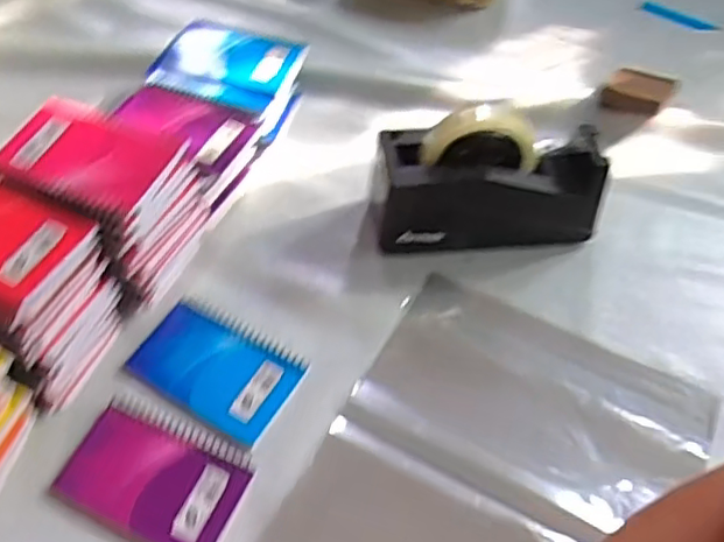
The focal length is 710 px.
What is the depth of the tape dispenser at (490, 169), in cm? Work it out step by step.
Opposite edges: (372, 183), (610, 167)
Actual span ~ 21.3 cm
Apparent span = sqrt((610 - 372)**2 + (183 - 167)**2) = 239 px
Distance = focal length * actual span / apparent span = 710 * 21.3 / 239 = 63.3 cm
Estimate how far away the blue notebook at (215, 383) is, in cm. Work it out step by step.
Opposite edges: (153, 329), (280, 410)
Actual span ~ 12.3 cm
Apparent span = sqrt((280 - 153)**2 + (410 - 329)**2) = 151 px
Distance = focal length * actual span / apparent span = 710 * 12.3 / 151 = 57.8 cm
